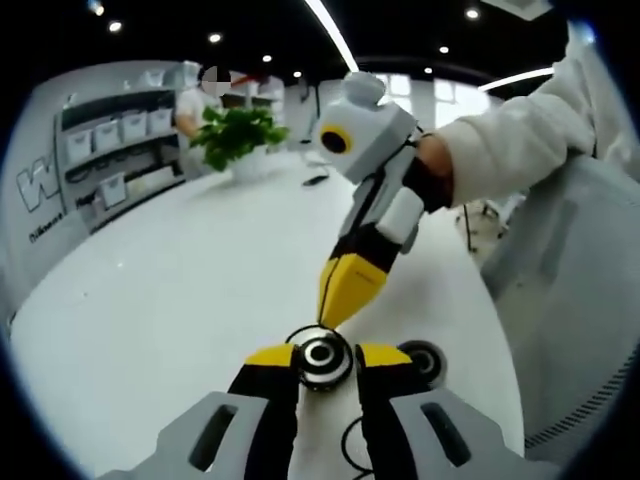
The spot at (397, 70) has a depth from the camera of 140.5 in.
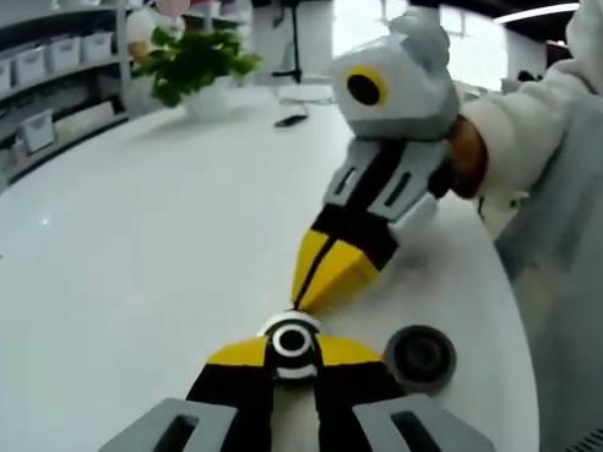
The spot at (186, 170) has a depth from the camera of 14.2 in.
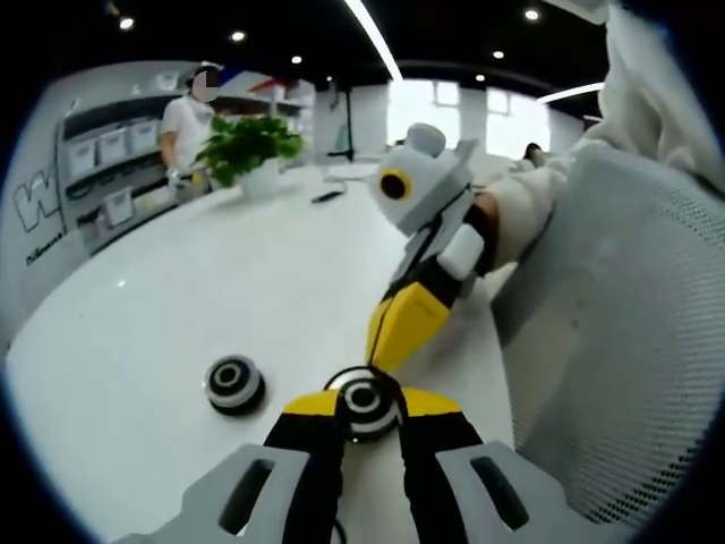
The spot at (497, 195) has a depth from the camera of 6.8 in.
